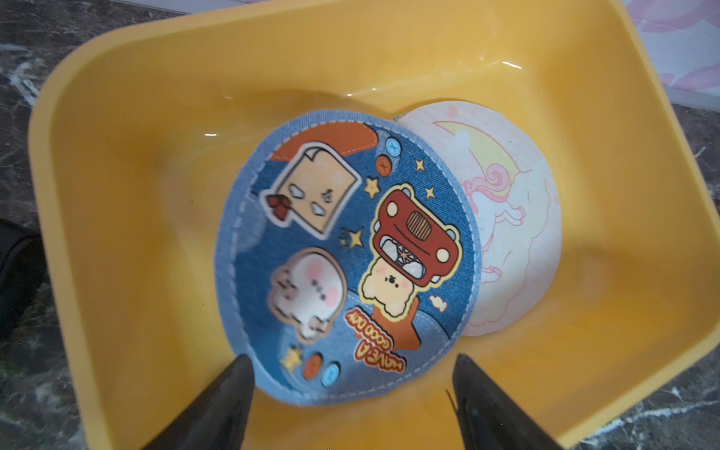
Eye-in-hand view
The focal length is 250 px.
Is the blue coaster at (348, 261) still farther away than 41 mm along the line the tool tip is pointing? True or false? True
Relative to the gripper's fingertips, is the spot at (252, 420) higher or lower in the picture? Lower
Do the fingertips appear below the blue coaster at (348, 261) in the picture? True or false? True
